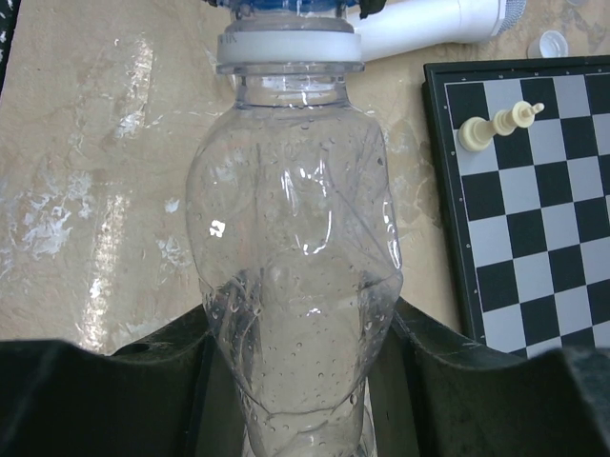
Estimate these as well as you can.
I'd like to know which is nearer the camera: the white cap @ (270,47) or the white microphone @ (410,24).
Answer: The white cap is closer.
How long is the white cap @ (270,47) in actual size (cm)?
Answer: close to 2.9 centimetres
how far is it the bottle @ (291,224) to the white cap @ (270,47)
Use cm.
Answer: approx 3.4 centimetres
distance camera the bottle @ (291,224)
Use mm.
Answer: 73 millimetres from the camera.
